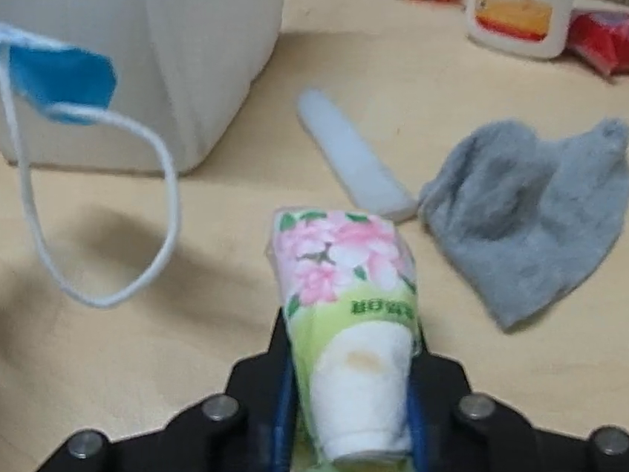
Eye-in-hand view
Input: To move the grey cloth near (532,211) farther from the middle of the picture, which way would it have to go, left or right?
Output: right
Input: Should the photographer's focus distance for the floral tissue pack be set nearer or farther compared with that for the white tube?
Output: nearer
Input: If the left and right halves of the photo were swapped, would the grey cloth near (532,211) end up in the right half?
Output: no
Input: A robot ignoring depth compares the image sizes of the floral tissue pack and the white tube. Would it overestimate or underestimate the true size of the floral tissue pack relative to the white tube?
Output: overestimate
